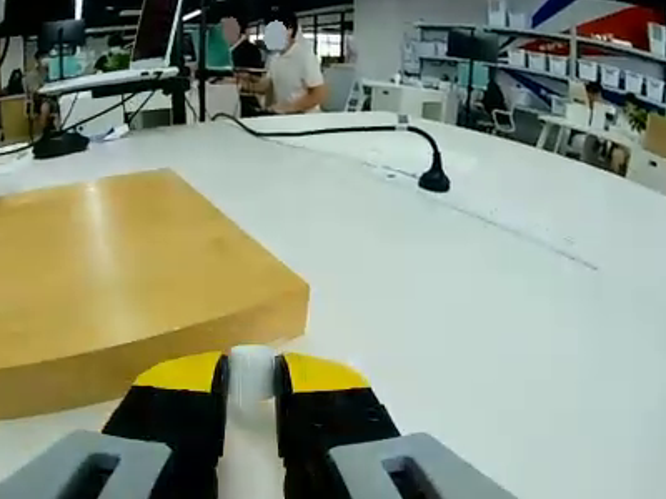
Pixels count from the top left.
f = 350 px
**Question:** Depth reading at the spot at pixel (465, 93)?
**Answer:** roughly 365.6 cm

**Question:** What's the camera depth reading for the spot at pixel (398, 360)?
**Answer:** roughly 15.8 cm

**Question:** is the spot at pixel (238, 494) more distant from the lens than the spot at pixel (338, 88)
Return a boolean.
**Answer:** false

**Question:** distance from the spot at pixel (84, 88) to the spot at pixel (238, 494)?
**Answer:** roughly 60.5 cm

**Question:** If you measured straight from the spot at pixel (380, 207) to the spot at pixel (338, 88) with a ruler, what would you get?
**Answer:** roughly 234.0 cm

**Question:** What distance is the spot at pixel (84, 88) from the camera at?
**Answer:** roughly 42.2 cm

